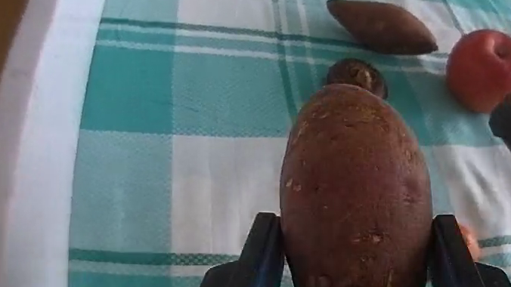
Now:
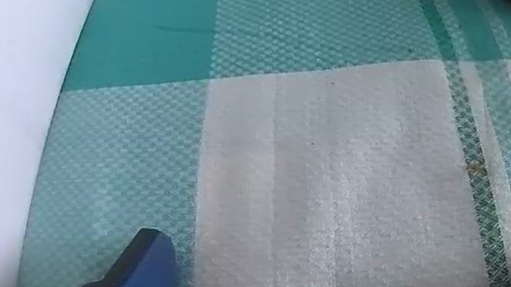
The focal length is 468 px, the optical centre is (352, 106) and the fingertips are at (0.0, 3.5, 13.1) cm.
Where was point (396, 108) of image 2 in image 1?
[270, 163]
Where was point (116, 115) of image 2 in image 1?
[119, 148]
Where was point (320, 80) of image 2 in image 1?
[232, 143]
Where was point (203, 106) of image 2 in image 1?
[171, 149]
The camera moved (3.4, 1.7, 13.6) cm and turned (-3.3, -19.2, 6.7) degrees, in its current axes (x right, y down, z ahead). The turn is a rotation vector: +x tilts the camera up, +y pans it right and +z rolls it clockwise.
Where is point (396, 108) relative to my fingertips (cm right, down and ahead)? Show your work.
In image 1: (270, 163)
Lens distortion: too large to triangulate
Depth ≈ 14.0 cm
Right of the camera = (x − centre x) × depth / focal length = (396 − 352) × 14.0 / 468 = 1.3 cm
Down from the camera = (y − centre y) × depth / focal length = (108 − 106) × 14.0 / 468 = 0.1 cm
Offset = (right, down, depth) − fingertips = (1.3, 0.1, 14.0) − (0.0, 3.5, 13.1) = (1.3, -3.4, 0.9) cm
Between the fingers? no
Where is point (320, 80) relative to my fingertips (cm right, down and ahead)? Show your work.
In image 1: (232, 143)
Lens distortion: too large to triangulate
Depth ≈ 14.7 cm
Right of the camera = (x − centre x) × depth / focal length = (320 − 352) × 14.7 / 468 = -1.0 cm
Down from the camera = (y − centre y) × depth / focal length = (80 − 106) × 14.7 / 468 = -0.8 cm
Offset = (right, down, depth) − fingertips = (-1.0, -0.8, 14.7) − (0.0, 3.5, 13.1) = (-1.0, -4.3, 1.6) cm
Between the fingers? no
